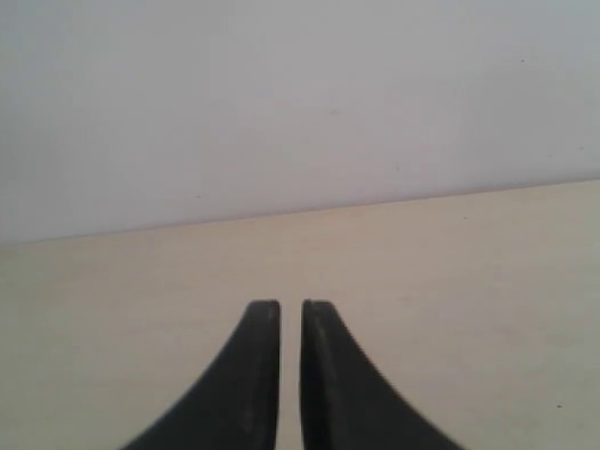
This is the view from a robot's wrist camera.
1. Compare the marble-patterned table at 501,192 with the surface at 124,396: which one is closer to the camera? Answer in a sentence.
I can't tell, because I don't see any marble-patterned table.
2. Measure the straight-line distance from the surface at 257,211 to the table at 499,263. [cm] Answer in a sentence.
The vector from the surface at 257,211 to the table at 499,263 has a length of 29.5cm.
